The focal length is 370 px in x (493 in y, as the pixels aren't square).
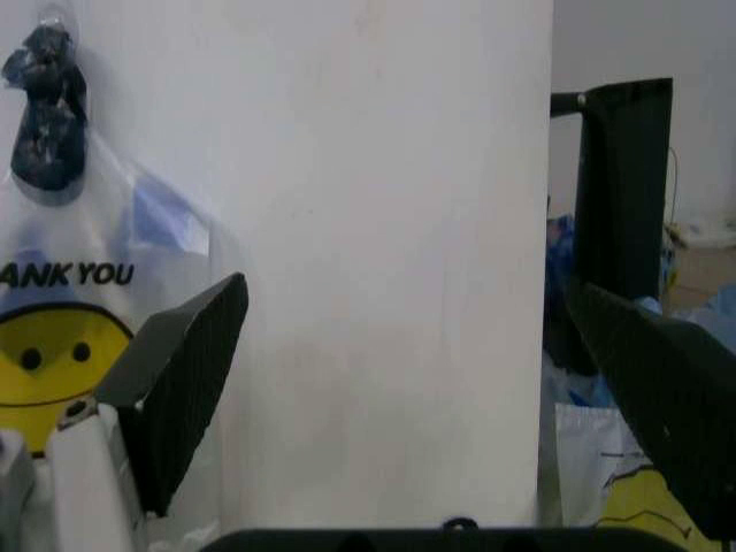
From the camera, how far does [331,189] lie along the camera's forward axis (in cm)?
40.2

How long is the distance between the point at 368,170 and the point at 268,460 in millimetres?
285

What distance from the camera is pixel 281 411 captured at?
1.452 feet

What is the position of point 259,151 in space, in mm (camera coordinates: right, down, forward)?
(-110, -101, 394)

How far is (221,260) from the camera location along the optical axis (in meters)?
0.412

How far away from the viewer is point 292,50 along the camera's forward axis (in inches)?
14.87

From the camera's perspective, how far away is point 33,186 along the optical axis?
35.6 cm

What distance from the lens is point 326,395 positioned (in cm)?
44.1

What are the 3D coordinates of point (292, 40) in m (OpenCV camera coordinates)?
(-0.072, -0.181, 0.376)

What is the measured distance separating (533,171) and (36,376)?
523 millimetres

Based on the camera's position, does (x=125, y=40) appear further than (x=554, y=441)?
No

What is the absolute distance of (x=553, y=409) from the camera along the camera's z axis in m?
0.472

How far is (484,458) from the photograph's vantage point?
46.0 centimetres

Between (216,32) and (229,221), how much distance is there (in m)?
0.143

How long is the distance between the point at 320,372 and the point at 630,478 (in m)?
0.327

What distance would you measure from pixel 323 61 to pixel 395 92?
7.7cm

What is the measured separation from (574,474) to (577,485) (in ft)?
0.045

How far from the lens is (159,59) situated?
0.378 meters

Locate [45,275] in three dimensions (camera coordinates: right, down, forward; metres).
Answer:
(-0.308, -0.002, 0.358)
